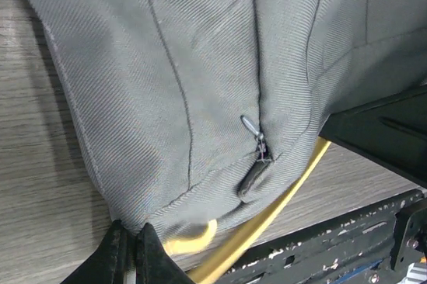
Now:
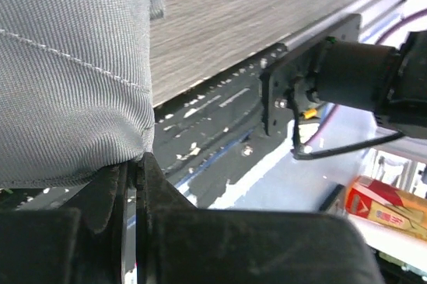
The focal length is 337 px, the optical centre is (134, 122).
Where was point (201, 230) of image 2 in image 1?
on the gripper
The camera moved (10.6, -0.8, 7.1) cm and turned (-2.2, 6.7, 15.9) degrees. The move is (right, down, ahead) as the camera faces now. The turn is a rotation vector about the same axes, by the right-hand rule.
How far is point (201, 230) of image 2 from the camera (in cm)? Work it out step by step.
In image 1: it moves with the camera, so can't triangulate
Depth by eye ≈ 3.6 cm
